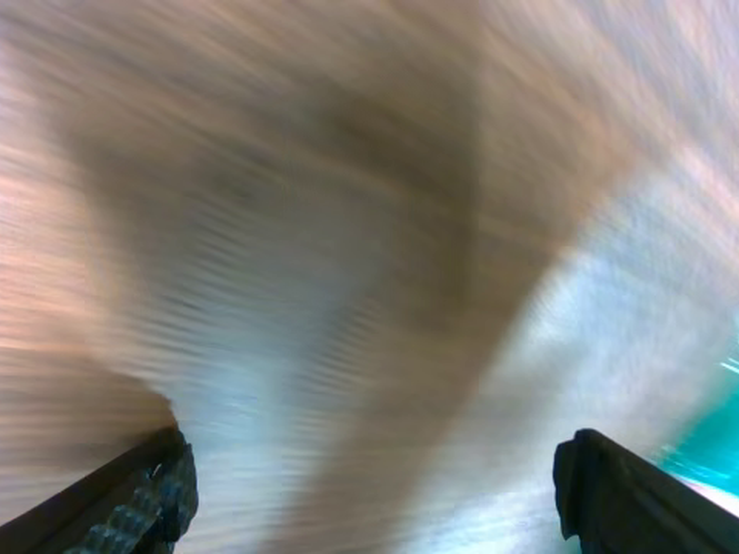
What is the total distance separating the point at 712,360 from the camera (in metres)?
0.250

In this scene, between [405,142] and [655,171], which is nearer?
[405,142]

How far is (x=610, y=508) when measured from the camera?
7.7 cm

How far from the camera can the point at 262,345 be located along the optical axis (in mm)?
98

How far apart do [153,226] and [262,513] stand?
0.266 ft

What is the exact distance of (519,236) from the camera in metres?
0.122

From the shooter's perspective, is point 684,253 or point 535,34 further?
point 684,253

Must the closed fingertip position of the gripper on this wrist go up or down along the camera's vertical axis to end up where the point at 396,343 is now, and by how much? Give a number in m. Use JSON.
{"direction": "up", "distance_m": 0.018}

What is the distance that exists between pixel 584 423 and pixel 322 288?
15.4cm

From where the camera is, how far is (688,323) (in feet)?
0.682

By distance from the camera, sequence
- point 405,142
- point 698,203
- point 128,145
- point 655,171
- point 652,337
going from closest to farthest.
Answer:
point 128,145 → point 405,142 → point 655,171 → point 698,203 → point 652,337

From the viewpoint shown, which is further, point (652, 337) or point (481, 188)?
point (652, 337)

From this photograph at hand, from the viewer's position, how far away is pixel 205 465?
0.106m

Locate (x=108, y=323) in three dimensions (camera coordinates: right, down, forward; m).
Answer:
(-0.041, 0.007, 0.080)

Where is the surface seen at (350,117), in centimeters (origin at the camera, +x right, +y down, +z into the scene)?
(-0.3, -2.7, 8.4)

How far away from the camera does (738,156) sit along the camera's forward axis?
15.8 cm

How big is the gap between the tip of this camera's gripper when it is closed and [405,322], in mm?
32

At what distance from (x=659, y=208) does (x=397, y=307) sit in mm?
94

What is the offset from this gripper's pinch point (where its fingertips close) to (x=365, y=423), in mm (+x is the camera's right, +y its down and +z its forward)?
(-2, 3, 31)

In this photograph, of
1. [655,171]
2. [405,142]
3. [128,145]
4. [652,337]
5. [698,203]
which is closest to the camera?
[128,145]

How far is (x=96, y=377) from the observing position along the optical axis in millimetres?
83

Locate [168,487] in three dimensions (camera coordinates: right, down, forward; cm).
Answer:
(-3.5, 3.6, 8.6)

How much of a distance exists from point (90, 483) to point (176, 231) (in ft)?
0.124

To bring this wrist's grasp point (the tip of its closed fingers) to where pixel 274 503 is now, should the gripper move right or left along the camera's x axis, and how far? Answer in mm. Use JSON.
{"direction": "left", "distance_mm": 25}

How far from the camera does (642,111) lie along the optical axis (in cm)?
12.2

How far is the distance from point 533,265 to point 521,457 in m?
0.092

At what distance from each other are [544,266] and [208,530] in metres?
0.106
